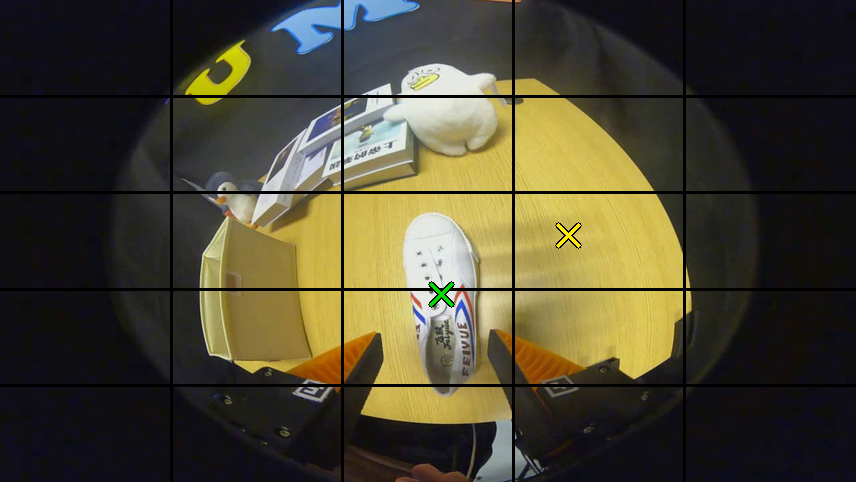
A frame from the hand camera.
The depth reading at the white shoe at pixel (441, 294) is 24 centimetres.
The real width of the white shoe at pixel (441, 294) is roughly 8 centimetres.
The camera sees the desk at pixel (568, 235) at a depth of 26 centimetres.
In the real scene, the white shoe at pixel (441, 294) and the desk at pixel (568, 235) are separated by 19 centimetres, point to point.
